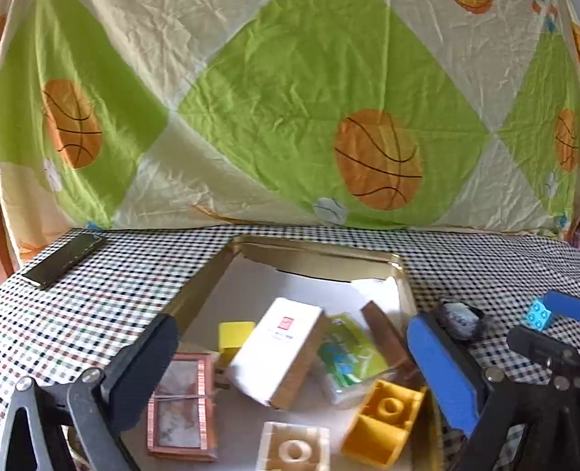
From where the picture was taken, the gold tin at 314,254 is about 0.317 meters away.
Between the cream block at 294,458 and point 163,247, the one more in the foreground is the cream block at 294,458.
The picture puts point 128,354 at a depth of 0.074 meters.
Seen from the camera, point 313,36 lies at a depth of 0.316 meters.
The camera sees point 53,243 at a depth of 0.380 meters.
Relative to the camera, point 394,380 is deeper than point 365,428 by 0.048 meters.
In camera coordinates, point 309,294 has a depth of 0.298 meters.
